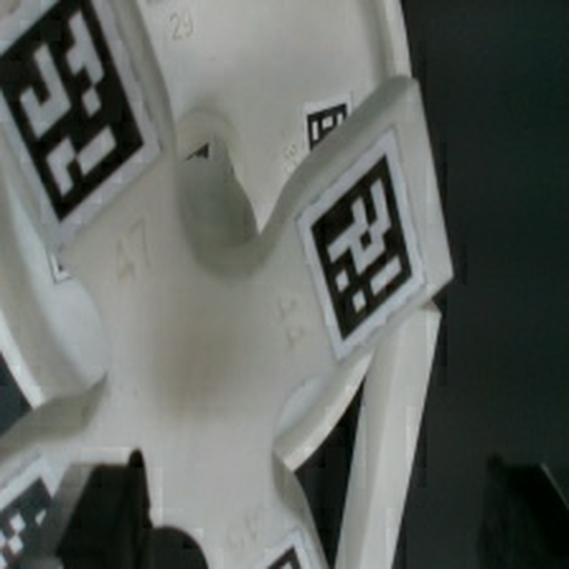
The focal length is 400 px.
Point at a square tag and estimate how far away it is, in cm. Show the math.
Position in the image: (359, 237)
Edge pixels: (308, 257), (415, 234)
Size in pixels = sqrt((415 - 308)**2 + (257 - 234)**2) = 109 px
True size ~ 2.7 cm
Distance from the camera = focal length * true size / size in pixels = 400 * 2.7 / 109 = 9.9 cm
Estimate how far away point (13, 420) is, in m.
0.209
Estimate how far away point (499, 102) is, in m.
0.218
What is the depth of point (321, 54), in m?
0.194
